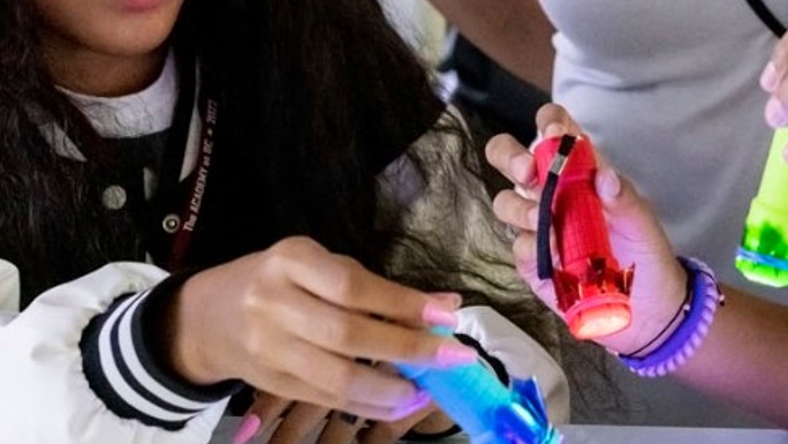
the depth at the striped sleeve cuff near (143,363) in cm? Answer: Looks like 171cm.
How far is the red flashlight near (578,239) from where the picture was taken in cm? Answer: It's 174cm away.
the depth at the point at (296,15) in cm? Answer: Approximately 208cm.
